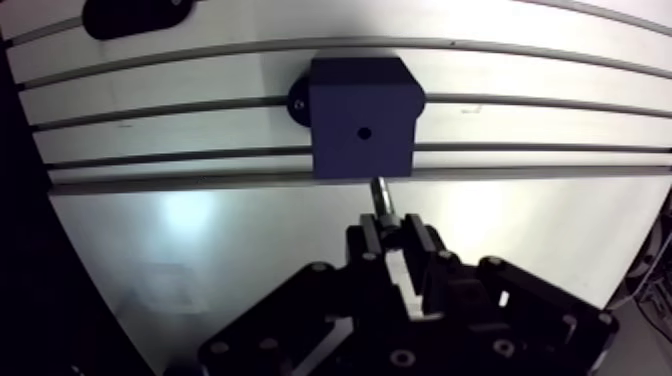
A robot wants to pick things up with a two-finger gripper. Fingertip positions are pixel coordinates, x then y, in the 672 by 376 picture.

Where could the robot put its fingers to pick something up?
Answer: [[301, 84], [419, 76]]

